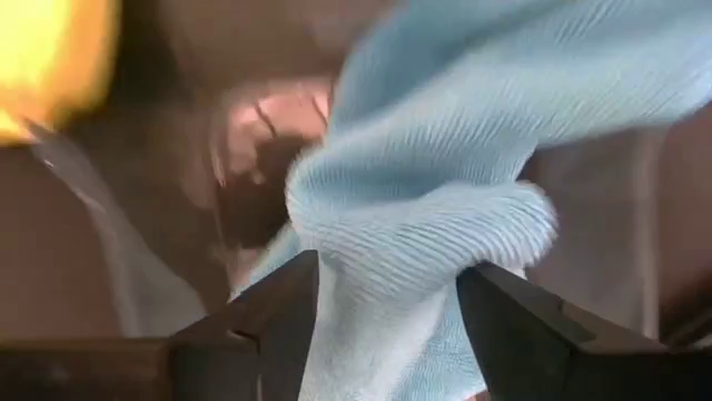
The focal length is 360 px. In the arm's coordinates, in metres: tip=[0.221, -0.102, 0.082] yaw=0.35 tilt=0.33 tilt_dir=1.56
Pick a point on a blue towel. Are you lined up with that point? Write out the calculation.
Blue towel: at (485, 79)
Spot straight below the gripper: (392, 263)
Offset right in the image ≈ 0.028 m
Offset up in the image ≈ 0.056 m
Image right, in the arm's axes = (cos(yaw), sin(yaw)) = (cos(0.35), sin(0.35)) = (0.939, 0.343)
Image up, in the arm's axes = (-sin(yaw), cos(yaw)) = (-0.343, 0.939)
Move = offset right × image right + offset up × image up = 0.028 × (0.939, 0.343) + 0.056 × (-0.343, 0.939) = (0.007, 0.062) m
New position = tip + move = (0.221, -0.102) + (0.007, 0.062) = (0.228, -0.040) m
Distance to move = √(0.007² + 0.062²) = 0.062 m
Lined up (within 0.02 m)? 0.062 ≥ 0.02, so no
